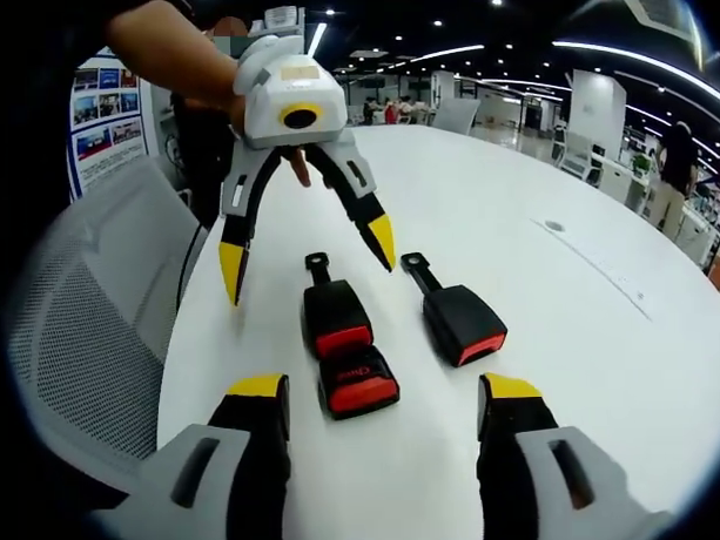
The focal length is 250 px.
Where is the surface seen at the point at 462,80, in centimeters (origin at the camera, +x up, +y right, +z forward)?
(488.9, 254.1, 458.8)

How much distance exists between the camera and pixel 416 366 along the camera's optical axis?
184 mm

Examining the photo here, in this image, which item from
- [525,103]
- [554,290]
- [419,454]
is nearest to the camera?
[419,454]

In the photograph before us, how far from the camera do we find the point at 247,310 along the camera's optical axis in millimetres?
245

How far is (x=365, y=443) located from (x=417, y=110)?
5549mm

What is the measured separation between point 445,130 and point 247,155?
63.95 inches

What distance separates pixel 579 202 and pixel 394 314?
654 millimetres

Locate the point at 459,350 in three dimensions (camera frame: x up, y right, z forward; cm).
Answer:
(-6.0, 7.4, 16.7)

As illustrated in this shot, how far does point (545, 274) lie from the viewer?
25.5 cm

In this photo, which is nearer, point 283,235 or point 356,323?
point 356,323

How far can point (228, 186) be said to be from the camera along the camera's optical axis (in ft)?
0.569

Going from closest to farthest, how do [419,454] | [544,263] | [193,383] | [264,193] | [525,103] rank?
[419,454] < [193,383] < [544,263] < [264,193] < [525,103]

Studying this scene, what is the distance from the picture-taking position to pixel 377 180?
21.44 inches

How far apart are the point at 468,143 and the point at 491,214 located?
2.792 feet

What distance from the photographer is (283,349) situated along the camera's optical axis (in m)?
0.205

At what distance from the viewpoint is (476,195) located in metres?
0.461

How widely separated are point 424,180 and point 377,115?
5380 millimetres

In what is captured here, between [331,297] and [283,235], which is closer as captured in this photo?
[331,297]

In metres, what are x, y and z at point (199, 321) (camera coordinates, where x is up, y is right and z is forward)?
(-0.057, -0.182, 0.233)

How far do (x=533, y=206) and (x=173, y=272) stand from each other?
68.4cm

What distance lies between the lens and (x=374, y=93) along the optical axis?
543.1 centimetres

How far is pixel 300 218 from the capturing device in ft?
1.339

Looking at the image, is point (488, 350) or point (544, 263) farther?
point (544, 263)
